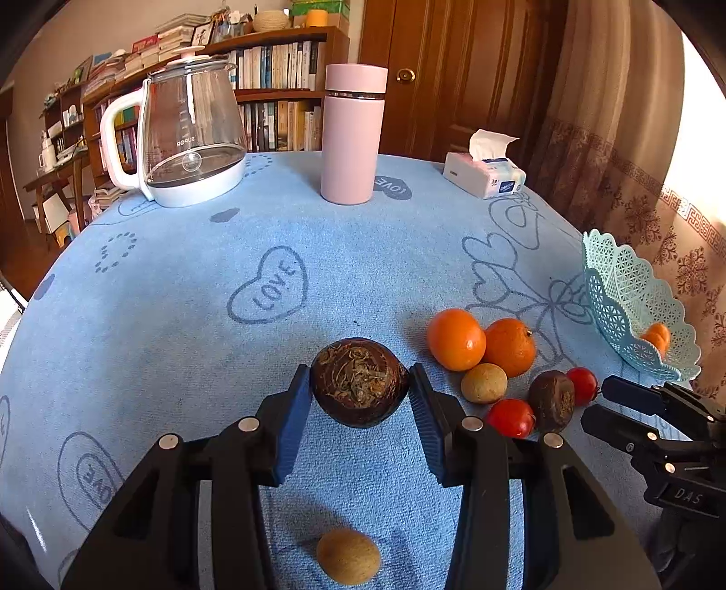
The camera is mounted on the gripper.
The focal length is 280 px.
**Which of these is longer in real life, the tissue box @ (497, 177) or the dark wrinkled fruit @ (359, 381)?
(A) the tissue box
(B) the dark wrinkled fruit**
A

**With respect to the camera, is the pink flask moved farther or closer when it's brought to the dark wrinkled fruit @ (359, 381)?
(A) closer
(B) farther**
A

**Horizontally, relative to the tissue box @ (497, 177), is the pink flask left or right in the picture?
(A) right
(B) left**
B

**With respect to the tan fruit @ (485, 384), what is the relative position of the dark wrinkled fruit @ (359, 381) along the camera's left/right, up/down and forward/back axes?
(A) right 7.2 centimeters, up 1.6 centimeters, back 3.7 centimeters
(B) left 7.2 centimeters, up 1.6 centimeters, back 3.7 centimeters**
B

